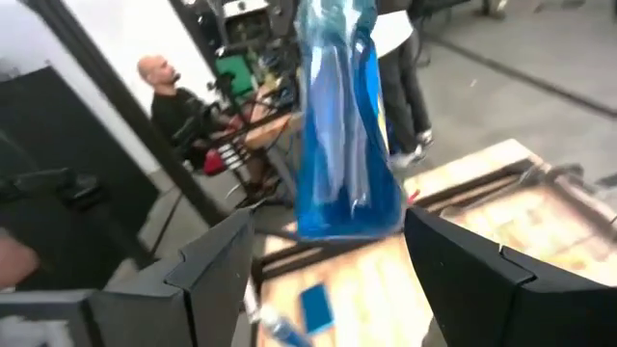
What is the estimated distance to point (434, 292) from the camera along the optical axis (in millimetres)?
89

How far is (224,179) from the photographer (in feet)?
9.901

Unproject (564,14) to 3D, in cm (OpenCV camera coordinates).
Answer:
(259.1, -156.3, 312.1)

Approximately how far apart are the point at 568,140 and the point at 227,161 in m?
2.058

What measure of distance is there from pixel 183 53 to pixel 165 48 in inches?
7.76

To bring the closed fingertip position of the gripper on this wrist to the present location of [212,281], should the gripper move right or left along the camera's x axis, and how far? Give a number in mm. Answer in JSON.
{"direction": "left", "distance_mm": 31}

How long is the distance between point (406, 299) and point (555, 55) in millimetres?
3034

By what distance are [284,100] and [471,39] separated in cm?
300.2

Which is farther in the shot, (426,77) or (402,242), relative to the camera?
(426,77)

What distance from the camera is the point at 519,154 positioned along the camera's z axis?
2.611 feet

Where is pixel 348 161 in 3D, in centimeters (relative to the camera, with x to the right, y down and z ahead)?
(1.5, -0.3, 11.3)

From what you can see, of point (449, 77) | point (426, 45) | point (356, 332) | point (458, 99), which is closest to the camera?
point (356, 332)

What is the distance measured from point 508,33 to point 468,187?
3489 mm

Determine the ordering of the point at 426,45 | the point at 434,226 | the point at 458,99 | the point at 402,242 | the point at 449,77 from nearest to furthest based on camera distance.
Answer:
the point at 434,226 → the point at 402,242 → the point at 458,99 → the point at 449,77 → the point at 426,45

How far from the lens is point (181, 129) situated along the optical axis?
1815mm

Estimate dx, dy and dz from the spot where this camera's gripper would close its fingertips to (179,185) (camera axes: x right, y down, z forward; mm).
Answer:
(-281, 13, 558)

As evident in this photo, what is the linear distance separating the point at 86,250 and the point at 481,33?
15.279 feet

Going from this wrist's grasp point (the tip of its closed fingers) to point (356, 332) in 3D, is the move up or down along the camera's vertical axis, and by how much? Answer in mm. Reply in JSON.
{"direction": "down", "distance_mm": 303}

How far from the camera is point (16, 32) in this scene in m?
2.959

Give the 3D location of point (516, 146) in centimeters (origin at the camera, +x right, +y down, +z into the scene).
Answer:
(55.6, -6.3, 82.5)

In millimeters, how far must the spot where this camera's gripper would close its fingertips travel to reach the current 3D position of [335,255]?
725

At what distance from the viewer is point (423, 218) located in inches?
3.74

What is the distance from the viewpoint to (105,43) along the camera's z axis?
11.011 ft

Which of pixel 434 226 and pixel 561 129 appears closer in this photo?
pixel 434 226

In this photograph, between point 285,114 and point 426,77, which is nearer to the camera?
point 285,114

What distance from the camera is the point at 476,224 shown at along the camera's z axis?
698 millimetres

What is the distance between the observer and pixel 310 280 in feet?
2.550
